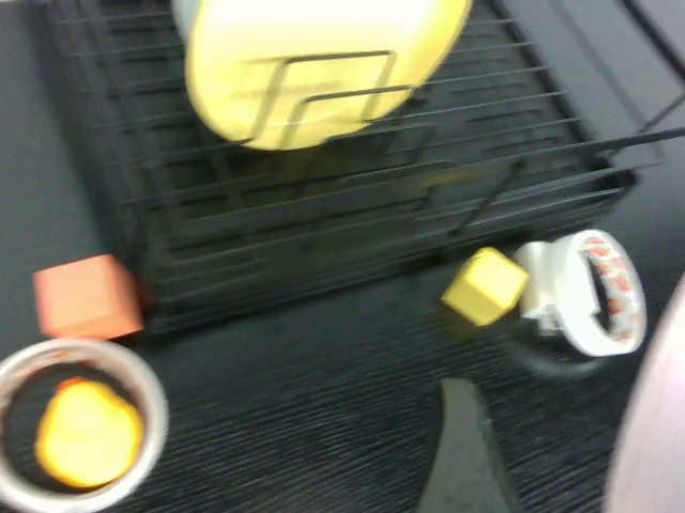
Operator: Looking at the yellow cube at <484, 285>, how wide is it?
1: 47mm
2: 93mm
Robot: 1: 47mm
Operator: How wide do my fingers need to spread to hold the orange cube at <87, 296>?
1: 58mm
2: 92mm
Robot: 1: 58mm
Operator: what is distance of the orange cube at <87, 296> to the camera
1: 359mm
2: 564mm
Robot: 1: 359mm
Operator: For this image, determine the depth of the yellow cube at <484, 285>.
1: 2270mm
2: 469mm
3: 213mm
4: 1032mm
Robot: 2: 469mm
